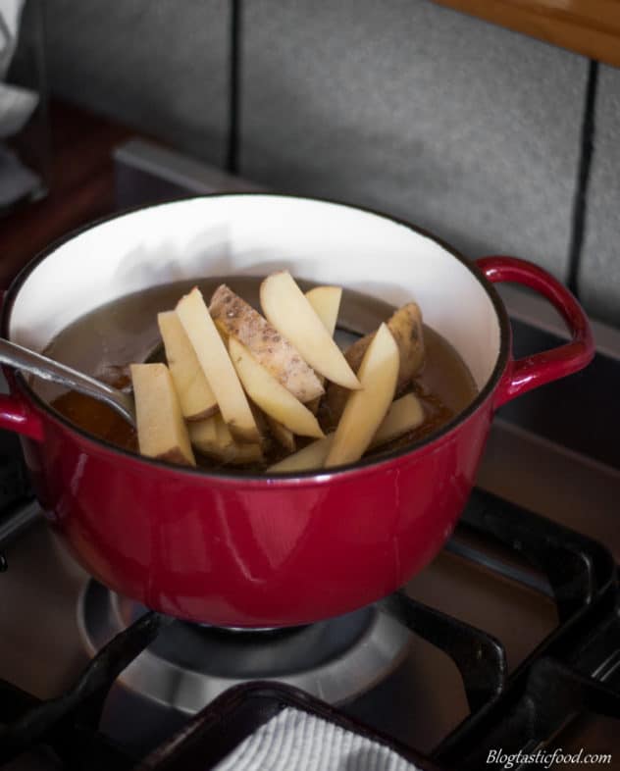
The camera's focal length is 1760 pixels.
Query: what length is the stove burner
(in m) Answer in a sentence.
Result: The overall length of the stove burner works out to 0.15 m.
Query: Roughly how far is the stove burner at pixel (248, 654) from the cut potato at pixel (218, 367) in the actual scene? (in m) Answer in a sentence.
Result: The distance of the stove burner at pixel (248, 654) from the cut potato at pixel (218, 367) is about 0.14 m.
